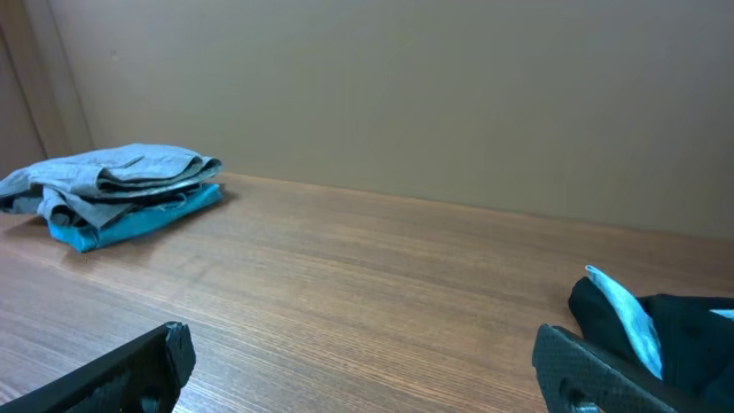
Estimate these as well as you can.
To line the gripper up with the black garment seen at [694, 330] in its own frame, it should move 11.2 inches right and 6.3 inches down.
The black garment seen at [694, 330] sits 14.6 inches from the gripper's fingertips.
